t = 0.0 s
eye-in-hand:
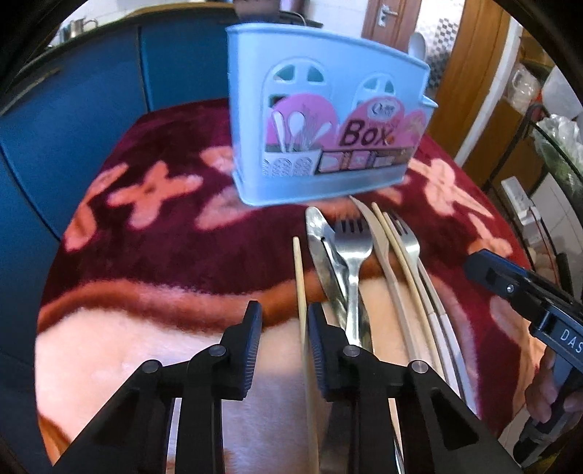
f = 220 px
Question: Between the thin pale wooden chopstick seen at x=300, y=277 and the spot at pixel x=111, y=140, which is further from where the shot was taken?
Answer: spot at pixel x=111, y=140

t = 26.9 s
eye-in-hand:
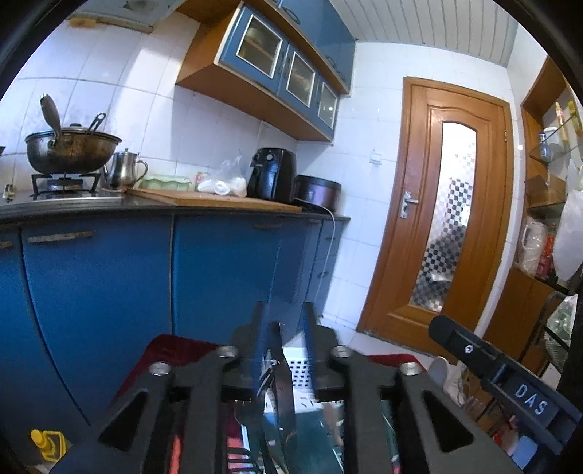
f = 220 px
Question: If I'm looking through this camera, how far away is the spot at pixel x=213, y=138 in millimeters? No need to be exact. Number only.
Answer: 1039

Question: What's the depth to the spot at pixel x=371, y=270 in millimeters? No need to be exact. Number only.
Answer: 1474

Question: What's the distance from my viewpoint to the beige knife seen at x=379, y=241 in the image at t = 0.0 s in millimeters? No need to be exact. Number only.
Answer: 156

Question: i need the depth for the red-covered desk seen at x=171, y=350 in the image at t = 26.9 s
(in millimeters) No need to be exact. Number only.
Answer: 338

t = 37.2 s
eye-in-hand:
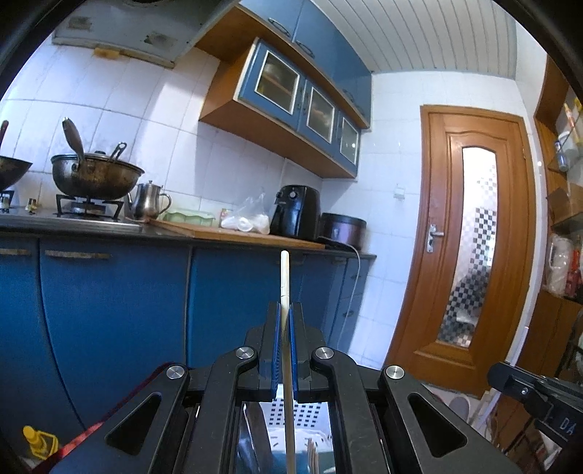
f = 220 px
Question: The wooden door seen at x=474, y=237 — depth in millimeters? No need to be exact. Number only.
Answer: 1024

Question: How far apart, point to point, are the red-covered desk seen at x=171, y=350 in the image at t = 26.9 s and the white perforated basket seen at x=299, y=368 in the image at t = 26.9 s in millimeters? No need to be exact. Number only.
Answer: 229

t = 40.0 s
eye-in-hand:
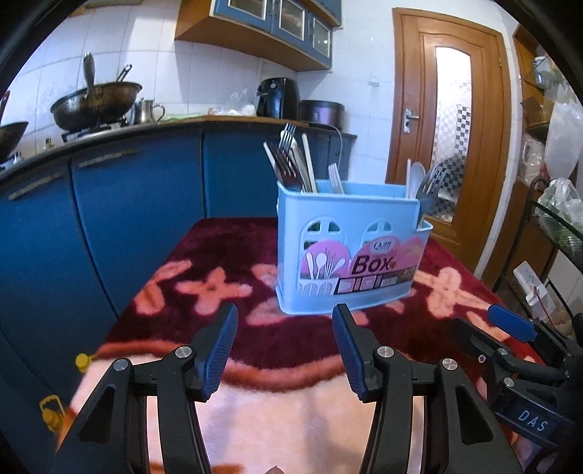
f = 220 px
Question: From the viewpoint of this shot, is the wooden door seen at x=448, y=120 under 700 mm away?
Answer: No

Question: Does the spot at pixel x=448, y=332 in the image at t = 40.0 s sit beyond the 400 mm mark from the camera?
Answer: No

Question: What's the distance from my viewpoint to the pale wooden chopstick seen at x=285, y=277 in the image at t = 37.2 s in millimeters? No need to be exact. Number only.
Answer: 134

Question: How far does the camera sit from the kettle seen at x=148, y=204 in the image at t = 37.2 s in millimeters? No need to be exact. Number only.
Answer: 729

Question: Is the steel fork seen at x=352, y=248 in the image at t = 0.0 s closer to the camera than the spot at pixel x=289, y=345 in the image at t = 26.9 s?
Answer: Yes

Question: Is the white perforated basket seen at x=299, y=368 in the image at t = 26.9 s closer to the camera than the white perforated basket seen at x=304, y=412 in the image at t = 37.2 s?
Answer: No

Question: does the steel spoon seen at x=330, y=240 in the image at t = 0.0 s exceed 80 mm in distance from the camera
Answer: Yes

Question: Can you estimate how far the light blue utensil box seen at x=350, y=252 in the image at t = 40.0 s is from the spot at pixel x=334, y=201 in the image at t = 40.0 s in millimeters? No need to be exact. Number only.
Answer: 56

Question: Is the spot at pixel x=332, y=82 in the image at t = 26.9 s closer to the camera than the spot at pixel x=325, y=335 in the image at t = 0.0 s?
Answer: No

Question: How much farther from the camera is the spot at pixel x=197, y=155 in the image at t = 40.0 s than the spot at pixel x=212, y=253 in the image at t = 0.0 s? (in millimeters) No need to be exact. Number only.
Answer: 425

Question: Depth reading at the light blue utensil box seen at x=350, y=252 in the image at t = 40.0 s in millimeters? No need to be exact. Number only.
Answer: 220

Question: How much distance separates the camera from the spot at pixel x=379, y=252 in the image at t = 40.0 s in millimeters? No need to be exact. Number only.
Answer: 225

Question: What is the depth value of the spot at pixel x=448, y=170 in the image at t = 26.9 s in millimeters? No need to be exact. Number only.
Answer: 1112

